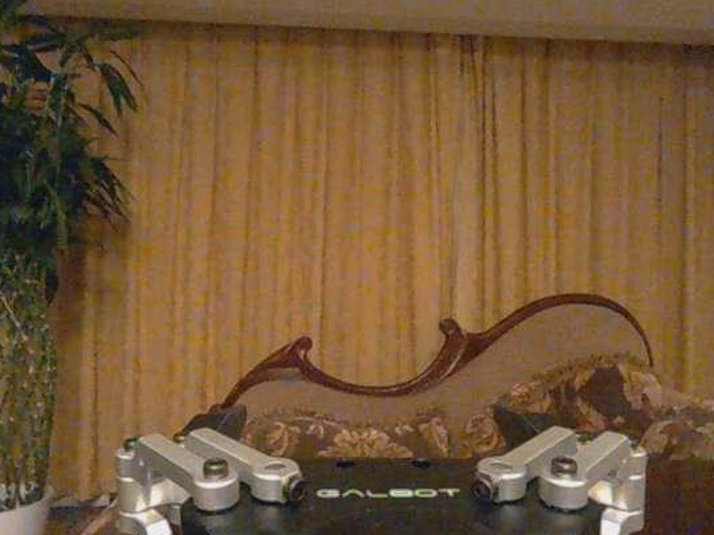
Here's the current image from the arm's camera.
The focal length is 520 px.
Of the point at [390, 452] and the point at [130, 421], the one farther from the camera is the point at [130, 421].
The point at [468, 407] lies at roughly 1.9 meters from the camera.
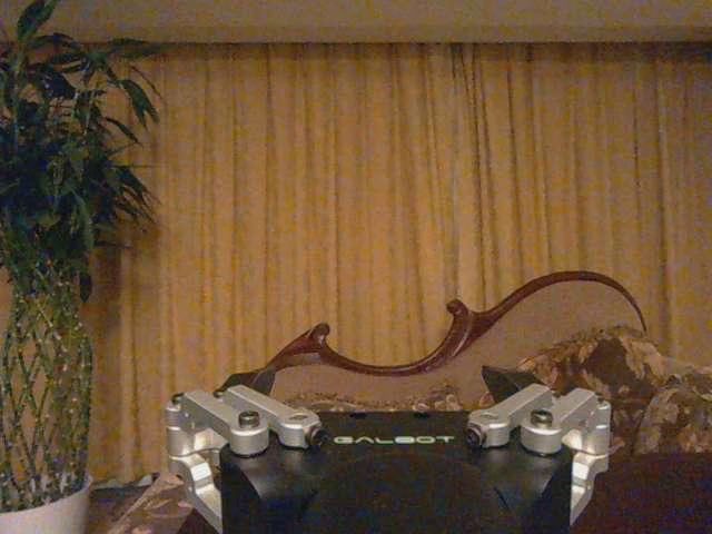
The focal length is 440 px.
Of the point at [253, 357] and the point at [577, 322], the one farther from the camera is the point at [253, 357].
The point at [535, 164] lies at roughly 2.4 meters from the camera.
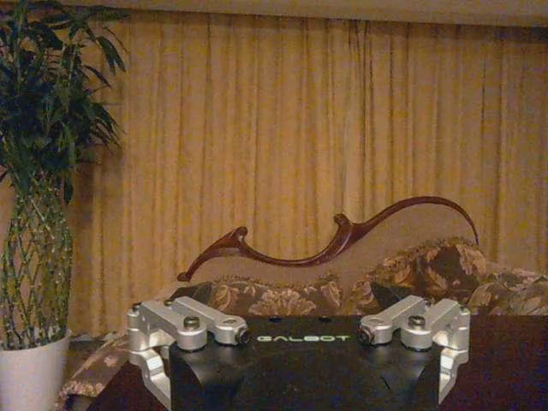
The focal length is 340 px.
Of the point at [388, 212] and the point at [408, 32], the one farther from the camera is the point at [408, 32].
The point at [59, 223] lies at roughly 1.7 meters from the camera.
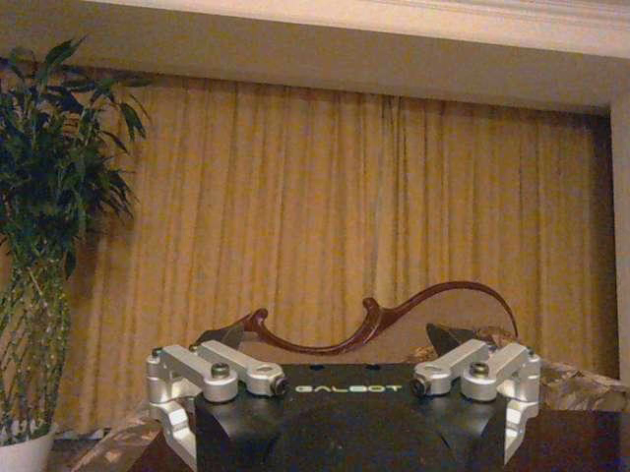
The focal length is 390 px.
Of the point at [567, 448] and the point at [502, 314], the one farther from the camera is the point at [502, 314].
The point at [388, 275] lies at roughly 2.6 meters from the camera.
